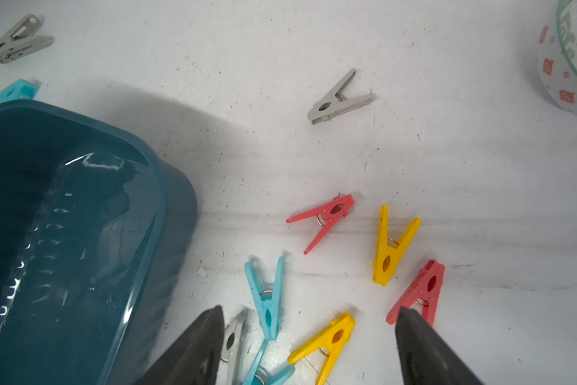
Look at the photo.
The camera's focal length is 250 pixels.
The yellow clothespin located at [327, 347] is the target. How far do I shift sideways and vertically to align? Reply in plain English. Translate 1.1 cm to the right and 9.5 cm down.
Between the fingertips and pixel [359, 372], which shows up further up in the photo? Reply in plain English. The fingertips are further up in the photo.
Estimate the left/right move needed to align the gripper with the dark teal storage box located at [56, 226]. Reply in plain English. 22.6 cm to the left or so.
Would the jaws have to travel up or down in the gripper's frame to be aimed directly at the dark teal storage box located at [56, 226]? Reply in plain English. In gripper coordinates, the vertical direction toward the dark teal storage box located at [56, 226] is down.
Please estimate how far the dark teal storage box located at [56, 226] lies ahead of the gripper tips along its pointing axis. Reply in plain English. Approx. 11.7 cm.
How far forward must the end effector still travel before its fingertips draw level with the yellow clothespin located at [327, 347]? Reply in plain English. 5.1 cm in the pointing direction.
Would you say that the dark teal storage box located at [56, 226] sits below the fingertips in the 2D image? No.
